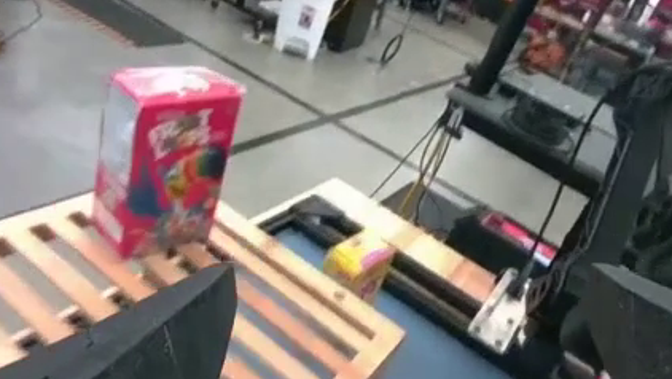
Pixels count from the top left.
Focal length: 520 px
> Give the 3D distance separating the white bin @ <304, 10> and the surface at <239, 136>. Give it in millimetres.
Approximately 1632 millimetres.
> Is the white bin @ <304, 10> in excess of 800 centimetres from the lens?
no
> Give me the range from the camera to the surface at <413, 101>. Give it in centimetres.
398.6 centimetres.
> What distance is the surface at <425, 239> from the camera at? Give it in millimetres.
About 804 millimetres from the camera.
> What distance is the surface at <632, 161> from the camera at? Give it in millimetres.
The surface at <632, 161> sits about 549 millimetres away.
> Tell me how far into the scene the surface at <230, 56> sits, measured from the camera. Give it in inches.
Looks like 142.8 inches.
